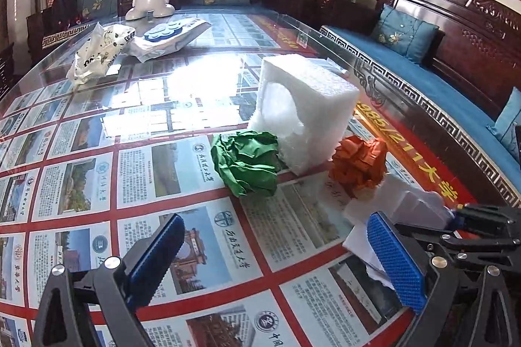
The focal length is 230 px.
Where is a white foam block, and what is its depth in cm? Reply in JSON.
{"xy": [304, 103], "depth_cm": 16.9}
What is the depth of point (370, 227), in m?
0.109
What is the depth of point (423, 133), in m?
0.331
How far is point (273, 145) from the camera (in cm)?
19.1
